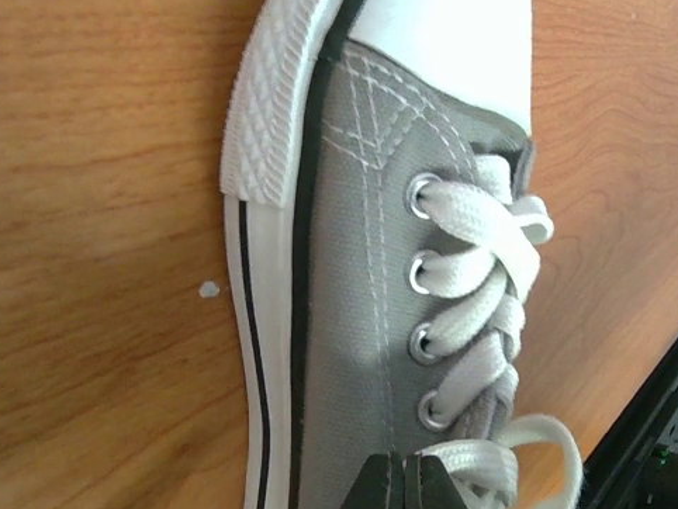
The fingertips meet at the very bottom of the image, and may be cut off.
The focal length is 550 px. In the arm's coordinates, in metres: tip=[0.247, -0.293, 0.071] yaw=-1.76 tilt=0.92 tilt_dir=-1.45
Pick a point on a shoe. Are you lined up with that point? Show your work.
Shoe: pixel (386, 224)
Going straight down, the gripper lands at: (311, 447)
Offset right in the picture ≈ 0.014 m
Offset up in the picture ≈ 0.043 m
Picture right, in the arm's axes = (cos(yaw), sin(yaw)) = (cos(-1.76), sin(-1.76)) = (-0.188, -0.982)
Picture up, in the arm's axes = (-sin(yaw), cos(yaw)) = (0.982, -0.188)
Move = offset right * picture right + offset up * picture up = 0.014 * (-0.188, -0.982) + 0.043 * (0.982, -0.188) = (0.040, -0.022) m
Target = tip + move = (0.247, -0.293) + (0.040, -0.022) = (0.287, -0.315) m
Distance to move = sqrt(0.040^2 + (-0.022)^2) = 0.046 m
Lined up (within 0.02 m)? 0.046 >= 0.02, so no
